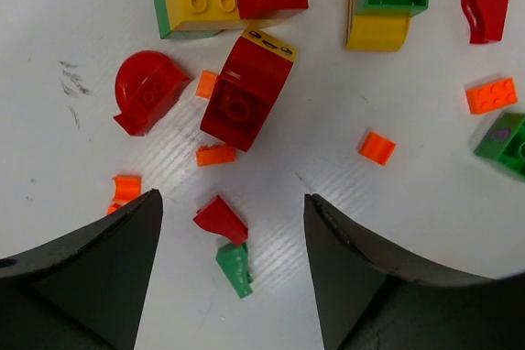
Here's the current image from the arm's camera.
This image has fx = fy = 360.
In terms of the image's left and right, which way does the red lego at pixel (150, 82) go to reach the orange brick at pixel (490, 96)?

Right.

Would you say the orange brick at pixel (490, 96) is narrower than 3 centimeters?

Yes.

